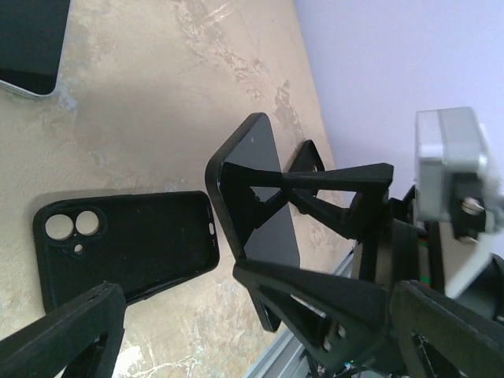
1. Jaw opening for the black phone case located at (153,243), in cm?
~8 centimetres
2. Please report the distance between the lens and the black phone case located at (153,243). Measure in cm.
~25 centimetres
